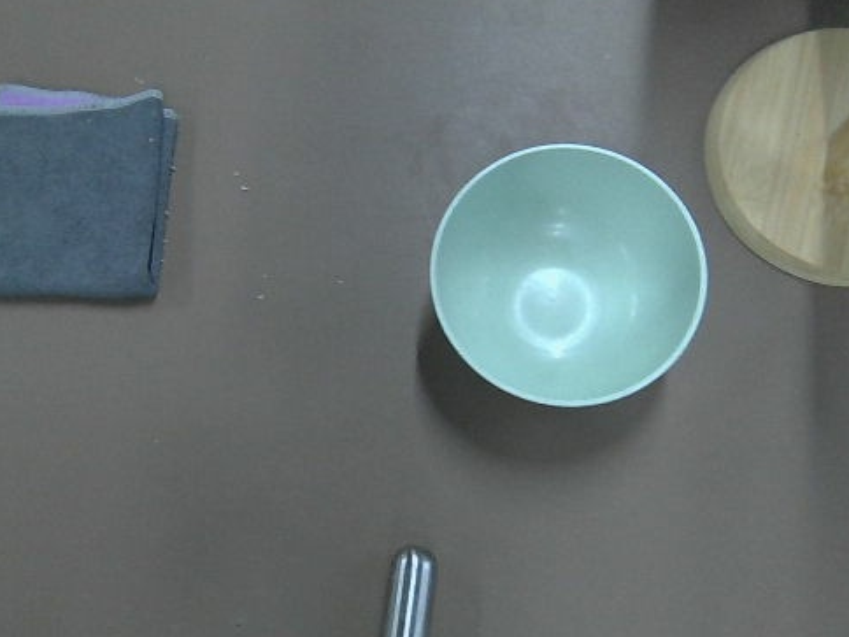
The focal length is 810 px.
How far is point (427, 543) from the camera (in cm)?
43.7
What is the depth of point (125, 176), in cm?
47.4
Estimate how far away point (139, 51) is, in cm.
49.9
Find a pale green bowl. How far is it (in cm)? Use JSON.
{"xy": [569, 267], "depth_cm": 45.0}
